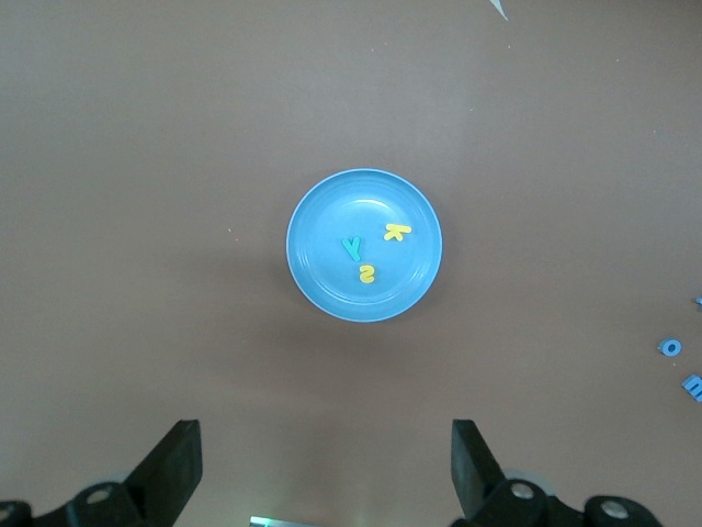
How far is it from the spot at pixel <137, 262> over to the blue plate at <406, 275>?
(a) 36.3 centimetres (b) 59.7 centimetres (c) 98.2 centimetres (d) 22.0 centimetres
(a)

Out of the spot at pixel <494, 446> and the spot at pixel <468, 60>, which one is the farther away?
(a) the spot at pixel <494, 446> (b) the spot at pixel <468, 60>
(a)

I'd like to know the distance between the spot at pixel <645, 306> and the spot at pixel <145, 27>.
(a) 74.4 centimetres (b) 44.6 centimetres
(a)

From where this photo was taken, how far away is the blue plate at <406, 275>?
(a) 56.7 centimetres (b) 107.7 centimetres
(a)

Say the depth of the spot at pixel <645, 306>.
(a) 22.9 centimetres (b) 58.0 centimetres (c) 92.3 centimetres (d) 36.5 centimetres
(b)

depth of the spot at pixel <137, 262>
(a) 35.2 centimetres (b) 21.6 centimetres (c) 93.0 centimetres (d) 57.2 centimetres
(d)

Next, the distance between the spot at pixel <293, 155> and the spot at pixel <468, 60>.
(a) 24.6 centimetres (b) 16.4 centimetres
(a)

